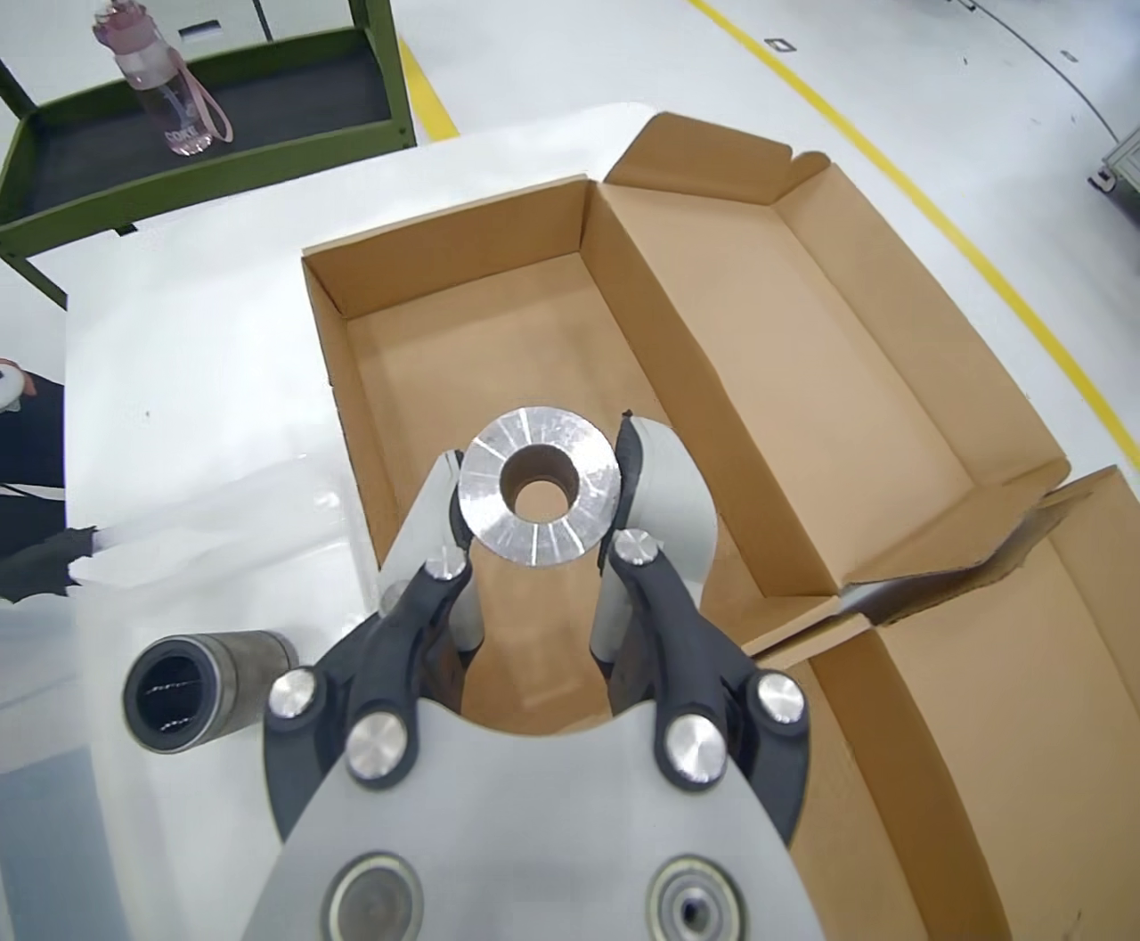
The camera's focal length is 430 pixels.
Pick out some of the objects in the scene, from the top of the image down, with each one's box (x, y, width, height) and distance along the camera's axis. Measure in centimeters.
- pink water bottle: [93, 0, 140, 156]; 63.7 cm
- green metal cart: [0, 0, 415, 307]; 75.8 cm
- open cardboard box: [304, 114, 764, 618]; 27.0 cm
- clear plastic bag: [69, 457, 307, 484]; 21.6 cm
- metal cylindrical bearing: [123, 631, 174, 123]; 20.2 cm

